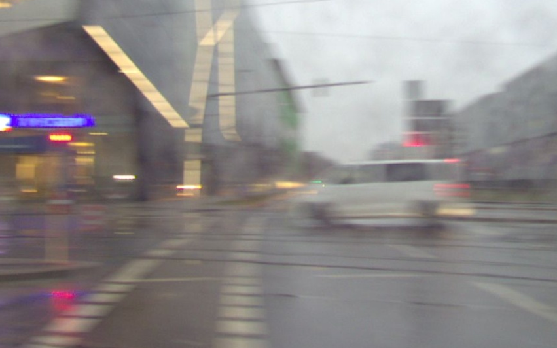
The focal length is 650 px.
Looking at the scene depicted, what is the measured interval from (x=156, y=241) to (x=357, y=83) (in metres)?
16.2

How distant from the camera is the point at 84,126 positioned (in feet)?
132

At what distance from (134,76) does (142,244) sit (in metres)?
21.7

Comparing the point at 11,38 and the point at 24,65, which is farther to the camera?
the point at 24,65

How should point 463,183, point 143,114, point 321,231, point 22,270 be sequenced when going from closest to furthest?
1. point 22,270
2. point 463,183
3. point 321,231
4. point 143,114

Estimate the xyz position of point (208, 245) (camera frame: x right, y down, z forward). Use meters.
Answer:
(-1.51, 1.53, 14.44)

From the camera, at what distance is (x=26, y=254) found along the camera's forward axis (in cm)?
1325

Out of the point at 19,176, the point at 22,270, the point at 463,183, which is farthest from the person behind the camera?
the point at 19,176

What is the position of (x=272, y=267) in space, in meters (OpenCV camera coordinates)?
(-0.08, 1.46, 10.51)

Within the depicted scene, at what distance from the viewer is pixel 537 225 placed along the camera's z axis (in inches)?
746

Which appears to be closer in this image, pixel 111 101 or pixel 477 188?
pixel 477 188

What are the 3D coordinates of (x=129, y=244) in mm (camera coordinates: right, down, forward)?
(-3289, 1531, 14905)

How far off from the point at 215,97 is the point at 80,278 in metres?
20.7

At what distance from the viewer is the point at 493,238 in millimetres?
15736

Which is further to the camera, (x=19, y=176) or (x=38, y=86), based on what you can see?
(x=38, y=86)

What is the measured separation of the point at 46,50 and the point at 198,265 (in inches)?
1122

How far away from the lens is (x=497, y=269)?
9779 mm

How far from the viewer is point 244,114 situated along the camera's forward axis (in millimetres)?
39807

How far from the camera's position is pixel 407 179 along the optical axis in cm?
1825

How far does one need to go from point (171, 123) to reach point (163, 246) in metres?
29.7

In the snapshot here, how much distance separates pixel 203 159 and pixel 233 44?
1665 inches

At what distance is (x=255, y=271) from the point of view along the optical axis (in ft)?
33.3

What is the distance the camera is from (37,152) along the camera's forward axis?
38002mm
